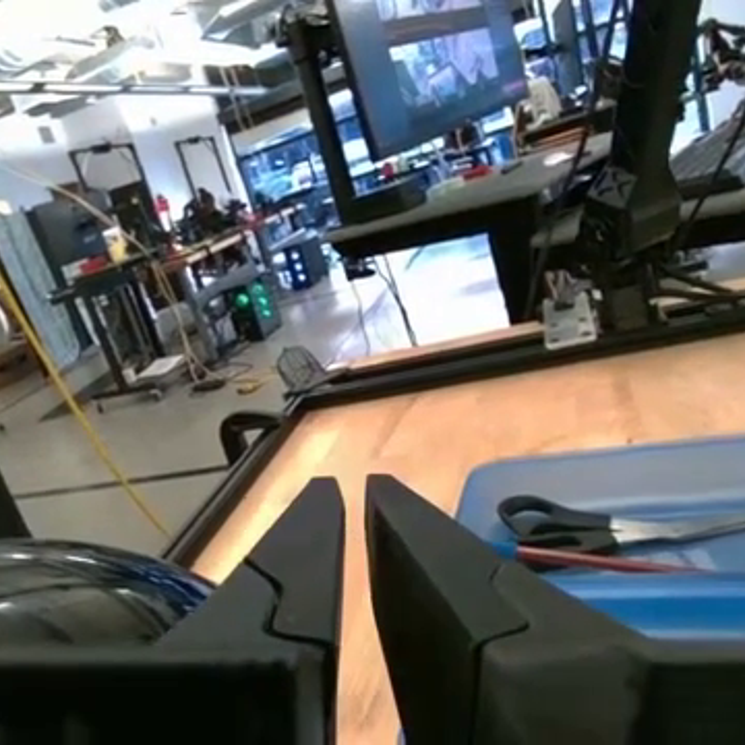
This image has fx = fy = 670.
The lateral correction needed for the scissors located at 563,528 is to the right.
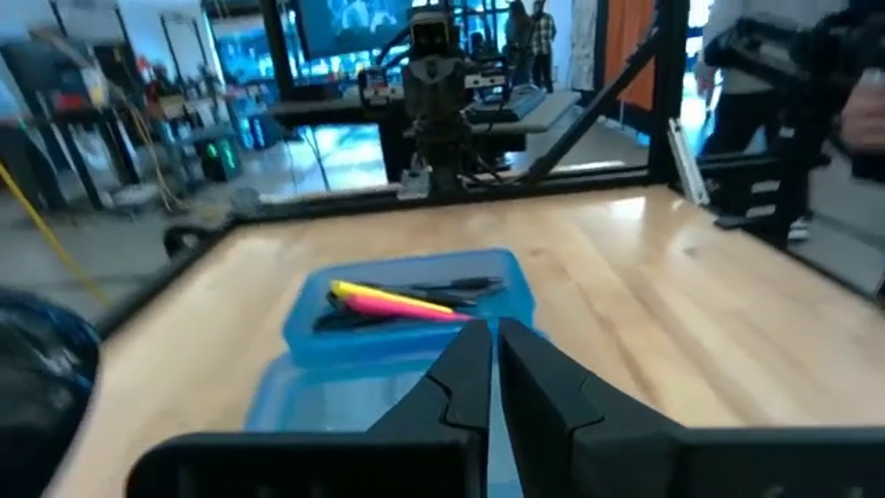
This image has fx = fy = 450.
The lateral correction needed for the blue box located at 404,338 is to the left.
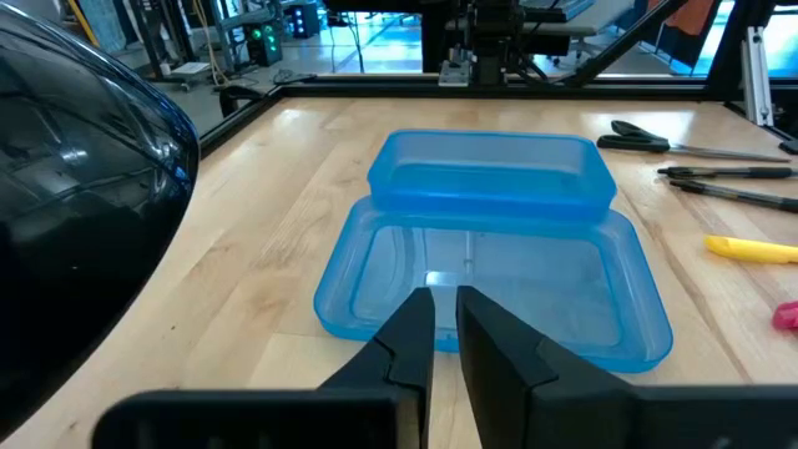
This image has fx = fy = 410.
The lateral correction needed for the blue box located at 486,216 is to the right.
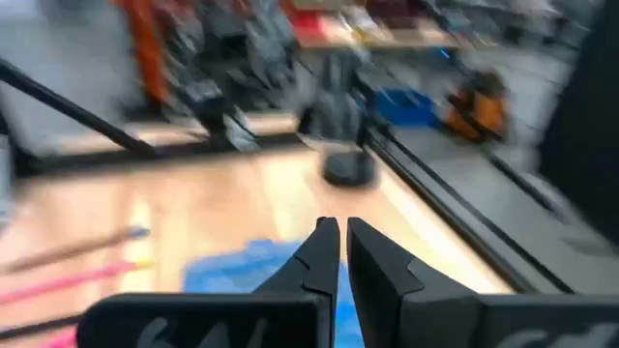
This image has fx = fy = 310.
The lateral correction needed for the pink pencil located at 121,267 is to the left.
